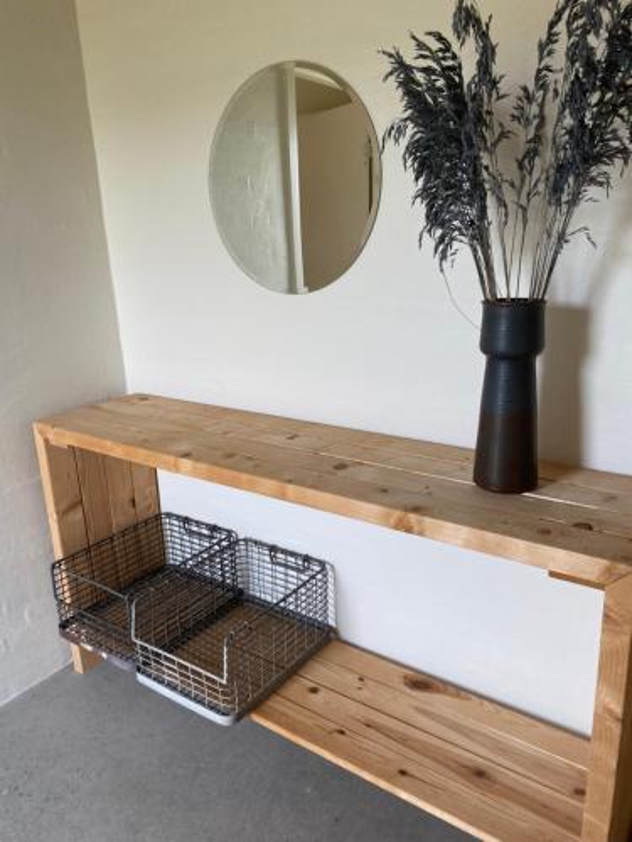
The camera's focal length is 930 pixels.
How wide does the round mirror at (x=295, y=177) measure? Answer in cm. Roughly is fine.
Probably around 46 centimeters.

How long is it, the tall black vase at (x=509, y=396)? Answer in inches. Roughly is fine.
I'd guess 12 inches.

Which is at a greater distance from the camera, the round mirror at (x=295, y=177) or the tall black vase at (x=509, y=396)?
the round mirror

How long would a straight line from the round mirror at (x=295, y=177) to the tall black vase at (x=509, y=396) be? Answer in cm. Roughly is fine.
It's about 67 centimeters.

